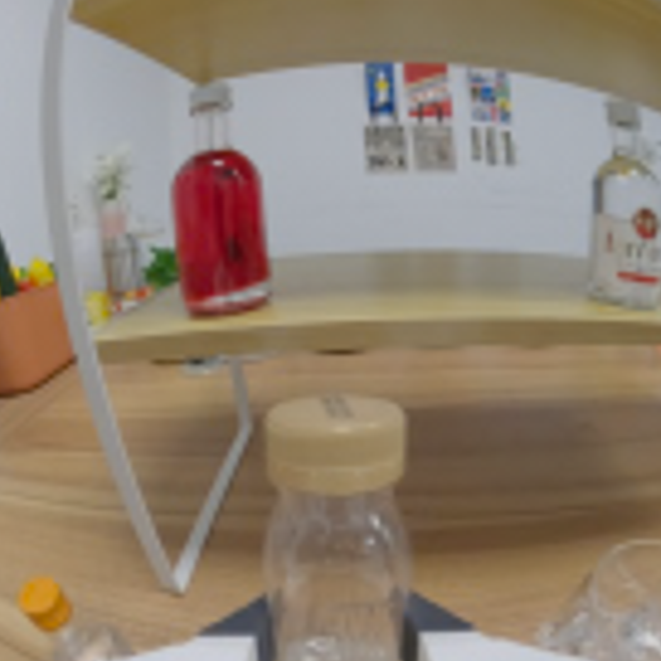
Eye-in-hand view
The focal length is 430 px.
Could you estimate how far the red-and-white label @ (629, 221) is from the camera?
=> Close to 143 millimeters.
How far is the point at (143, 85) from where the picture was taken?
=> Depth: 1531 millimeters.
Estimate the camera's range to the pale wooden cap @ (337, 449).
=> The camera is 87 millimeters from the pale wooden cap @ (337, 449).
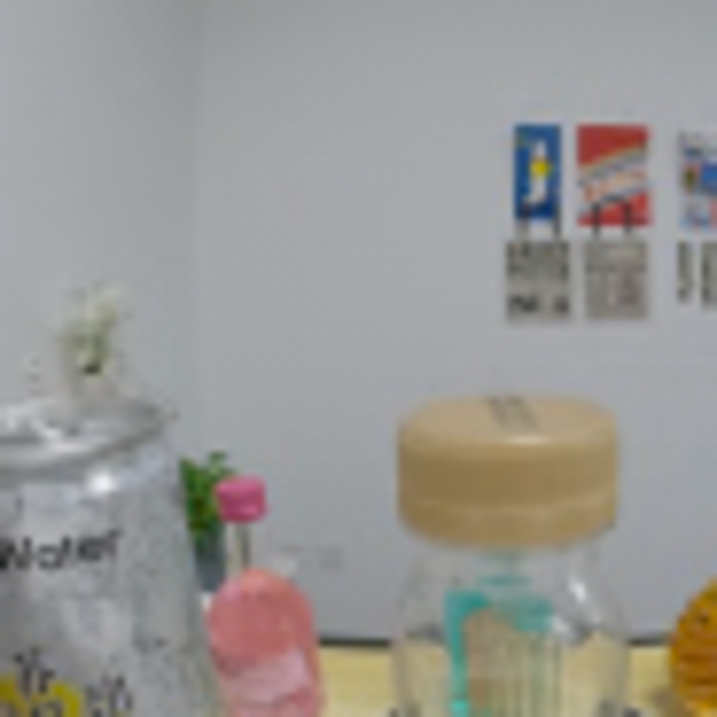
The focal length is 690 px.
Could you estimate how far the point at (136, 66) is from the camera?
=> Close to 1598 millimeters.
How far is the tan-lidded jar @ (502, 681) from where the picture was taken?
=> Depth: 92 millimeters.
Estimate the camera's range to the point at (159, 681).
=> The camera is 119 millimeters from the point at (159, 681).
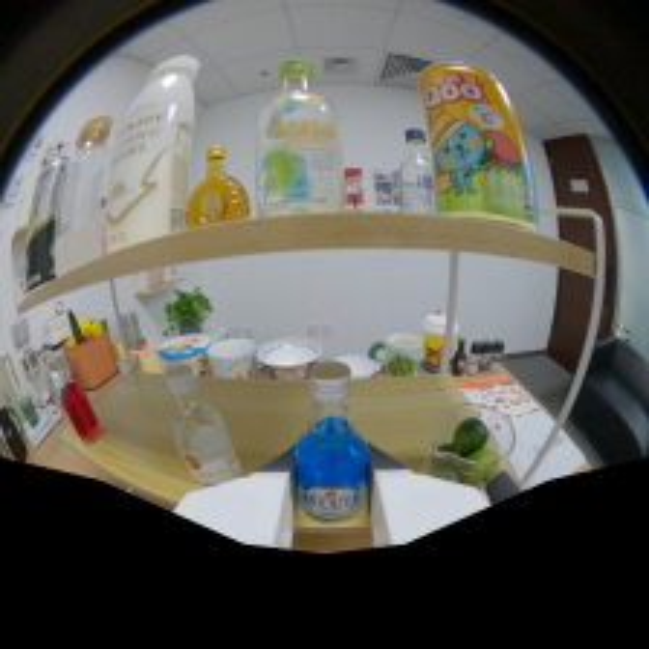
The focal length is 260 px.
Could you estimate how far the blue bottle @ (331, 462) is from the camera?
=> Close to 99 millimeters.
How far is the tall white carton @ (149, 152) from where the picture was taken?
=> Depth: 77 millimeters.
Estimate the camera's range to the round yellow bottle @ (218, 192).
=> The camera is 181 millimeters from the round yellow bottle @ (218, 192).
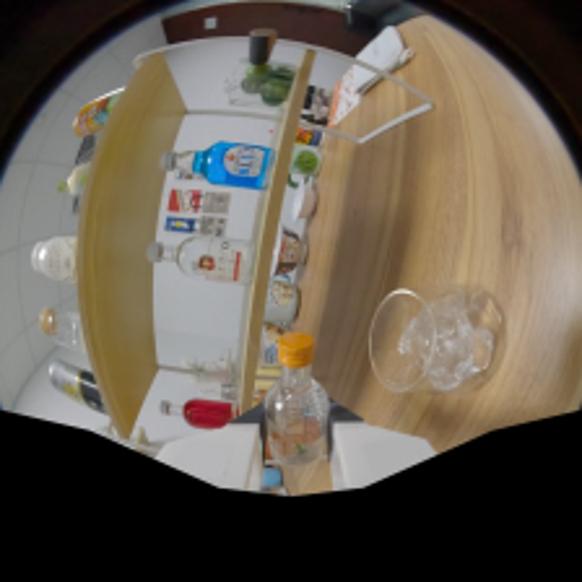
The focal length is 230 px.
Could you estimate how far the point at (385, 263) is from the camera?
=> Close to 265 millimeters.
How far is the red bottle @ (209, 414) from where the picture was taken?
=> Depth: 220 millimeters.
Estimate the camera's range to the point at (305, 136).
=> The camera is 526 millimeters from the point at (305, 136).
